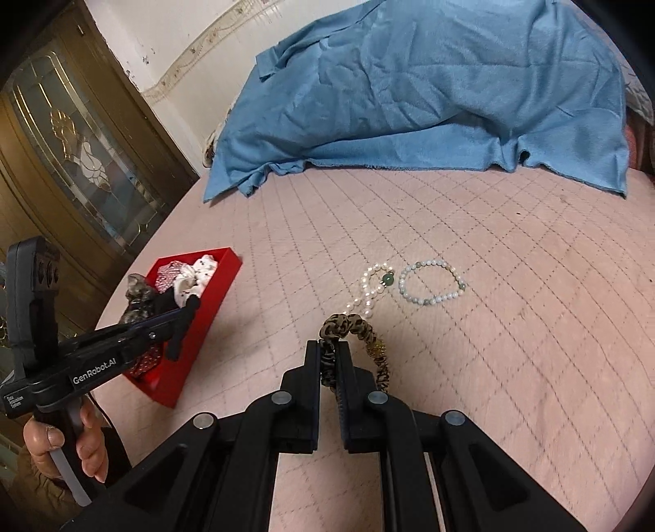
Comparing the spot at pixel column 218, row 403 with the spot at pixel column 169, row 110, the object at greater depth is the spot at pixel column 169, row 110.
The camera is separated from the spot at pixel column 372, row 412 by 7.4 cm.
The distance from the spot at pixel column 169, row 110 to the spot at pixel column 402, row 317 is 139.5 cm.
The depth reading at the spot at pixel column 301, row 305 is 27.3 cm.
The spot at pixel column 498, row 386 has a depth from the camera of 14.6 cm.
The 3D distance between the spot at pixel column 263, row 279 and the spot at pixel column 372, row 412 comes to 27.1 cm.
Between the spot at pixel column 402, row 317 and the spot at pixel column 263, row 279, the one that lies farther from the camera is the spot at pixel column 263, row 279.
